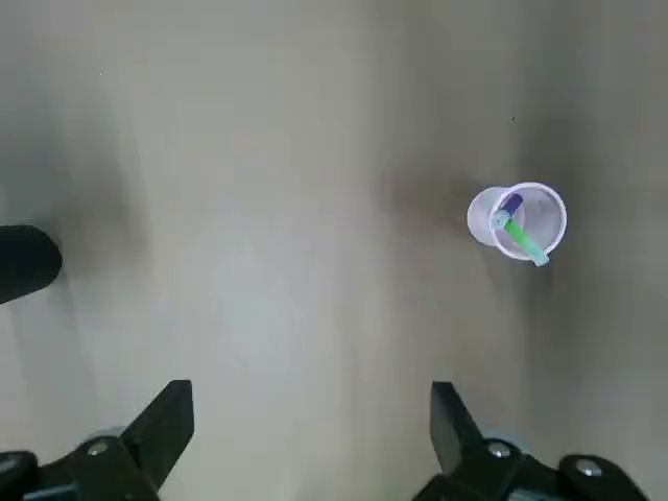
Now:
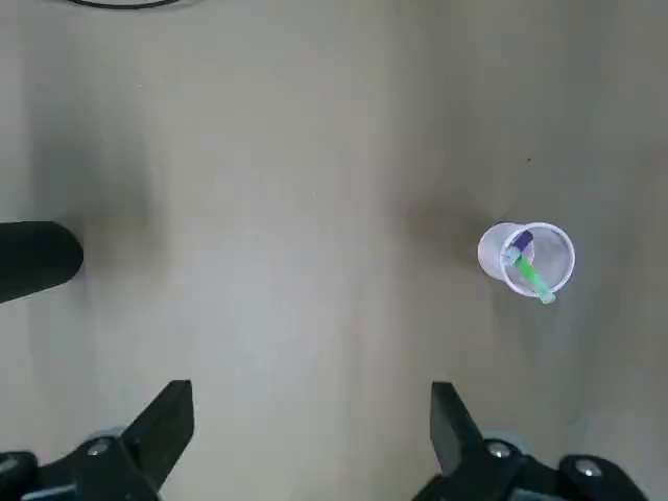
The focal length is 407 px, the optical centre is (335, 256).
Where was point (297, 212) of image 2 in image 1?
[279, 194]
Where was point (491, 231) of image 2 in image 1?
[478, 197]
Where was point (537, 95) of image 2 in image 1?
[516, 51]
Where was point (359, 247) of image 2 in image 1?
[345, 225]
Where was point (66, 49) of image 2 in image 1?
[18, 41]
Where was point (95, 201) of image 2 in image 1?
[68, 200]
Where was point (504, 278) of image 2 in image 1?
[495, 243]
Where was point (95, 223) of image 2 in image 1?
[71, 223]
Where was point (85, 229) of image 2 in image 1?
[61, 229]
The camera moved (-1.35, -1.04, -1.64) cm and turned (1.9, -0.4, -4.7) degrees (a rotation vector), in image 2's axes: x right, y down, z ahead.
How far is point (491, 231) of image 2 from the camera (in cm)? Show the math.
Match in image 1: (478, 197)
Lens distortion: small
With the camera's turn undone = (478, 197) rotated by (-1.9, 0.4, 4.7) degrees = (484, 223)
Parallax in y = 223 - 231 = -8 px, too small to triangulate
Estimated depth ~ 56.6 cm
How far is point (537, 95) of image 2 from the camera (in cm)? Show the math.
Match in image 1: (516, 51)
Lens distortion: small
With the camera's turn undone = (516, 51) rotated by (-1.9, 0.4, 4.7) degrees = (532, 82)
Parallax in y = 82 - 95 = -13 px
Pixels from centre = 82 - 256 = -174 px
Depth = (focal length * move down - pixels from centre * move ahead) / parallax = (407 * (-1.04) - (-174) * (-1.64)) / (-13) = (-423.28 - 285.36) / (-13) = -708.64 / (-13) = 54.5 cm
